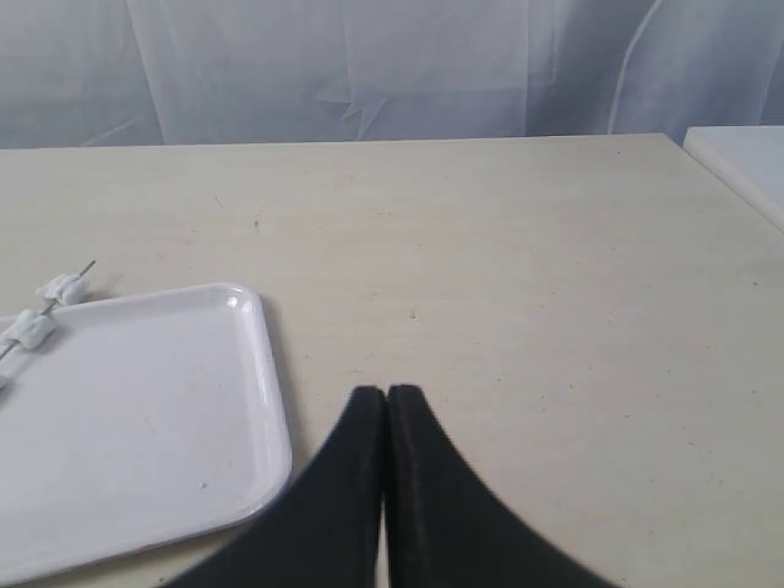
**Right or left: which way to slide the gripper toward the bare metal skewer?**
It's left for the bare metal skewer.

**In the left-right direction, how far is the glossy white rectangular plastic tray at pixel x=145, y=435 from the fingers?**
From here, 13.0 centimeters to the left.

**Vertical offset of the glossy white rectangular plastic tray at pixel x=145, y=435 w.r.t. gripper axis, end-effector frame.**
12.7 centimeters down in the tool frame.

